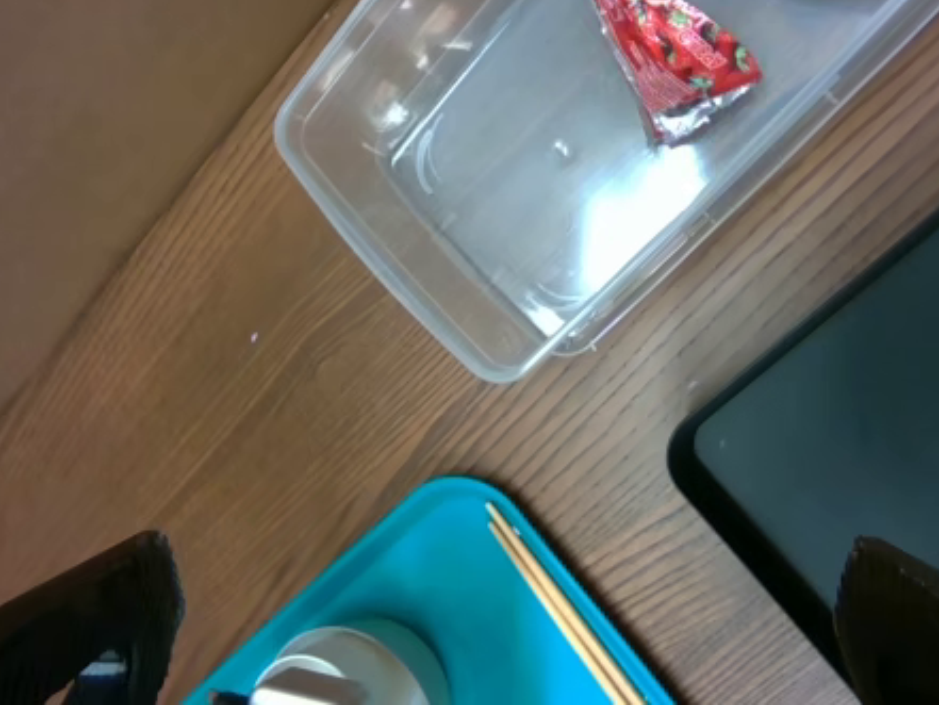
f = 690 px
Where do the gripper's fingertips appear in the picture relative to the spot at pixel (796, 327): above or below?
Below
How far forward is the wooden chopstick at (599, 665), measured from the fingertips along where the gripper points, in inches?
8.2 inches
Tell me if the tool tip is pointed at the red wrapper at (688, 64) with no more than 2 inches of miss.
No
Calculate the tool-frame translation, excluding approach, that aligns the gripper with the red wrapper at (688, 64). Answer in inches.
Right by 3.7 inches; up by 1.7 inches
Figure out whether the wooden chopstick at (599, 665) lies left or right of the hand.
Right
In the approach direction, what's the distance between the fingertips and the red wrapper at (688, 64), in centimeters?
31.2 centimeters
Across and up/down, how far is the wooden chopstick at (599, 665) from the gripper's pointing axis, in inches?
Right by 2.1 inches; down by 10.9 inches
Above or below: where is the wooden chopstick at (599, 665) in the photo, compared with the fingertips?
Below
